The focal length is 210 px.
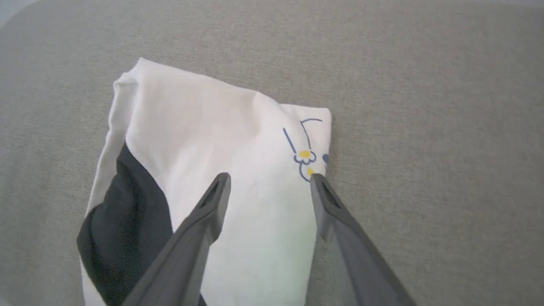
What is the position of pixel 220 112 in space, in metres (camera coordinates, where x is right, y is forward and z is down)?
(-0.041, 0.176, -0.034)

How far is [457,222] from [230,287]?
0.18 m

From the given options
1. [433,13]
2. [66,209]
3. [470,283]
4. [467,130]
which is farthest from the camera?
[433,13]

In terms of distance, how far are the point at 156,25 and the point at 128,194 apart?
23.7 centimetres

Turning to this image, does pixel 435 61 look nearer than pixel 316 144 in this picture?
No

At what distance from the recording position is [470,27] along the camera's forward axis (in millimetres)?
223

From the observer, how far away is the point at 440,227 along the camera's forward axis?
155 mm

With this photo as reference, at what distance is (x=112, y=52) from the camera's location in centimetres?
27.1

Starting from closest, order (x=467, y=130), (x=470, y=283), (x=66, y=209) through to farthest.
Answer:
(x=470, y=283)
(x=467, y=130)
(x=66, y=209)

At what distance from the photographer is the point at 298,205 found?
5.98 inches

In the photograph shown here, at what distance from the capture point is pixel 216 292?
142mm

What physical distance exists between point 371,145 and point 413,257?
91mm

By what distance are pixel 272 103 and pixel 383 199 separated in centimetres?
12.1

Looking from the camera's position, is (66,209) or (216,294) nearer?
(216,294)

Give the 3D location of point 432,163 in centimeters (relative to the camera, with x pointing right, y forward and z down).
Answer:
(13.6, 17.0, 0.9)

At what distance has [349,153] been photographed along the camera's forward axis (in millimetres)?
181

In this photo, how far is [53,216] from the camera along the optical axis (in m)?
0.20

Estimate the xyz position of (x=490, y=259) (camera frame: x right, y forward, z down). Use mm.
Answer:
(164, 144, 79)

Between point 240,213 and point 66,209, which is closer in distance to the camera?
point 240,213

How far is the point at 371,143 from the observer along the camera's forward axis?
18.1 cm

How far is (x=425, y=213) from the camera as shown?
15.9cm

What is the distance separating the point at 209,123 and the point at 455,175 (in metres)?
0.21

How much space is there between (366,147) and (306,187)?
6.9 cm
